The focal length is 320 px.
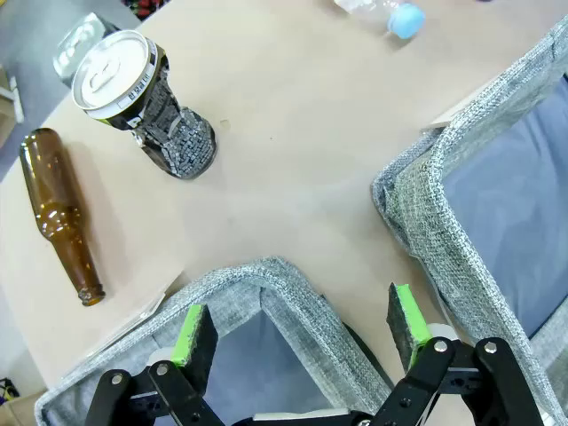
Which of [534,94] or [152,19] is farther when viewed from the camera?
[152,19]

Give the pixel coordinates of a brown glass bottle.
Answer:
(61, 214)

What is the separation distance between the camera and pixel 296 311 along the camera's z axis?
0.174 metres

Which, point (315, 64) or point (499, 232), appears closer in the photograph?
point (499, 232)

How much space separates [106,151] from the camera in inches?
11.24

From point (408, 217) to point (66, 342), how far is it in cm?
35.0

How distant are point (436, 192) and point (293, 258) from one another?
5.63 inches

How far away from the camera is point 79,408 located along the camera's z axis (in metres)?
0.213

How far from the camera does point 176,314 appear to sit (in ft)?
0.591

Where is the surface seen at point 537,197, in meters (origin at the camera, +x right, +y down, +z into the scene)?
(0.214, -0.017, 0.213)

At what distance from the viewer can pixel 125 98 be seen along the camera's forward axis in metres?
0.146

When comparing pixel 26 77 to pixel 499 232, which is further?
pixel 26 77

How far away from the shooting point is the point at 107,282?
0.891 ft

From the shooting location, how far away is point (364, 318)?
0.772ft

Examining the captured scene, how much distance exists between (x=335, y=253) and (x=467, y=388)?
0.162 m

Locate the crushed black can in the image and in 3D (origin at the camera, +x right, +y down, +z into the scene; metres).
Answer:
[146,101], at (-0.076, -0.064, 0.159)

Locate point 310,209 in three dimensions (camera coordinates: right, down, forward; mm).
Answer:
(20, -7, 250)

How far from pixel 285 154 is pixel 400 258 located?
12.3 centimetres

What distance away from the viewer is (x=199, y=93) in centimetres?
27.4
